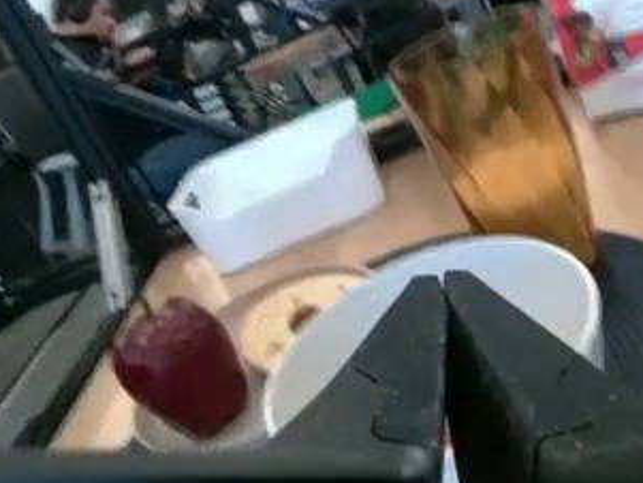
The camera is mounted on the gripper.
please estimate depth for the surface at <218, 101>
Reply in plain English.
2203 mm or so.
Need depth of the surface at <131, 174> from the camera. Reply in plain English.
805 mm, roughly.
Estimate the distance between the camera and the surface at <430, 428>. Reply in plain English.
The depth is 62 mm.
Is the surface at <368, 347> further away from the camera than the surface at <338, 270>?
no
Need the farther of the surface at <268, 146> and the surface at <535, 152> from the camera. Reply in plain English.
Farther: the surface at <268, 146>
Please compute the straight-line distance between the surface at <131, 174> and the surface at <268, 146>. Reply in plain English.
Close to 174 mm.
